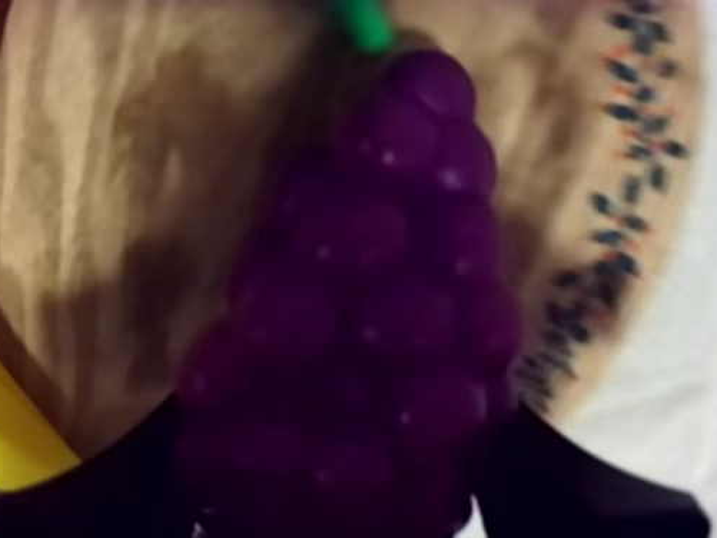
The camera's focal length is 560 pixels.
When the spot at pixel x=525, y=296 and the spot at pixel x=284, y=40 are compared by camera distance, the farther is the spot at pixel x=525, y=296.
The real-world distance between the spot at pixel x=669, y=389 and the spot at pixel x=284, y=40 is approximately 17.0 cm.
From where the picture was taken, the spot at pixel x=505, y=172 is about 13.3 cm away.
The segment joining the spot at pixel x=654, y=281 and the spot at pixel x=89, y=218 has a length of 15.3 cm.
The nearer to the camera, of the spot at pixel x=517, y=199 and the spot at pixel x=669, y=389, is the spot at pixel x=517, y=199.
Seen from the camera, the spot at pixel x=89, y=218 lies at a depth of 12.6 cm.
The distance between the lens and the spot at pixel x=654, y=281 is 14.3 cm.
The distance from the spot at pixel x=517, y=199 to the spot at pixel x=505, y=172 is 0.8 cm.
